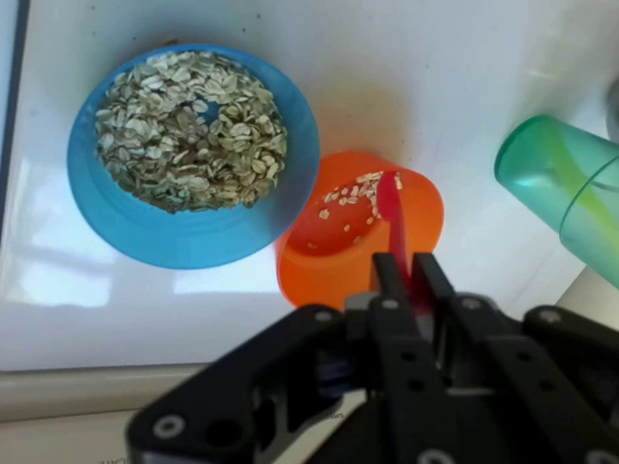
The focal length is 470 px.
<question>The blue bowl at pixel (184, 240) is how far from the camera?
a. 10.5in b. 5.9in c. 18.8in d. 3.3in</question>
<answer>a</answer>
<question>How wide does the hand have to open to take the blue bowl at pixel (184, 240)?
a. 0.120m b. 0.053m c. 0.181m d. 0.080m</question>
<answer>a</answer>
